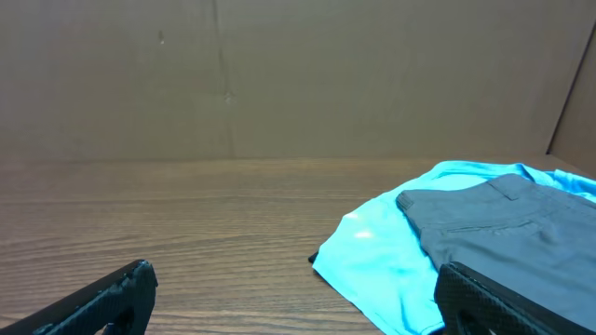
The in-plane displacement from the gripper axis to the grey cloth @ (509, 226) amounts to 10.4 inches right and 6.0 inches down.
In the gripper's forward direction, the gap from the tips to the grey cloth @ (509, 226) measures 9.4 inches.
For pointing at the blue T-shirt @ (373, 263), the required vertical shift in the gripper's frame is down.
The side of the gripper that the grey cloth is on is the right.
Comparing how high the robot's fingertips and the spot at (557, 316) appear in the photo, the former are higher.
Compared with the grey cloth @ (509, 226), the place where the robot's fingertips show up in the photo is lower.
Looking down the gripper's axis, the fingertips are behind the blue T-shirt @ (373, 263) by 7.6 inches.
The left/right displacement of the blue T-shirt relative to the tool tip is 3.4 inches right.
